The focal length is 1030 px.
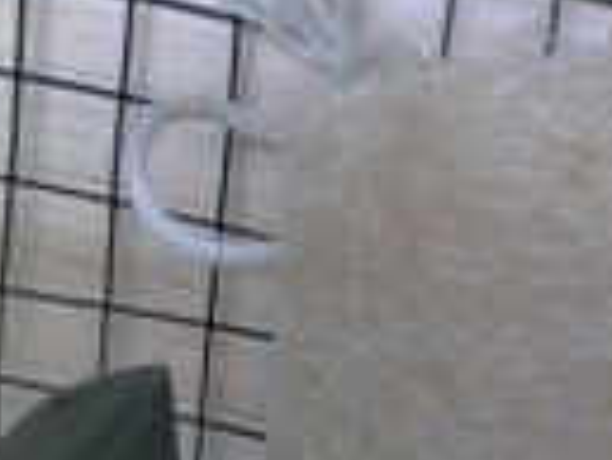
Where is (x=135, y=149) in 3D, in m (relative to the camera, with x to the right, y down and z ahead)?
(-0.020, -0.010, 0.135)

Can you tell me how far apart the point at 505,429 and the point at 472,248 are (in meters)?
0.011

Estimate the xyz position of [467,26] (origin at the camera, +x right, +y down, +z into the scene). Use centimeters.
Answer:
(2.0, -2.4, 12.5)

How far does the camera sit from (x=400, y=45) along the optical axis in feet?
0.415

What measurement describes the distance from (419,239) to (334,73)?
0.224 ft

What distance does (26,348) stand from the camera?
140 mm

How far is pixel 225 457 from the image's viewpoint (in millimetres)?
137

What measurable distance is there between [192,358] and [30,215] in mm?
27

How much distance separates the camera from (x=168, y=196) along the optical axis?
13.5 centimetres

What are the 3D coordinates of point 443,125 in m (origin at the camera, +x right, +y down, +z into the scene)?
(0.008, -0.006, 0.062)

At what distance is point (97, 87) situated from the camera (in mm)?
135

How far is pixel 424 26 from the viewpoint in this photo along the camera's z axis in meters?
0.126

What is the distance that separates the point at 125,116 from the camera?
134 millimetres

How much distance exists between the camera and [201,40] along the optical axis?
0.432 feet

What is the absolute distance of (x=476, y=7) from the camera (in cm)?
12.5
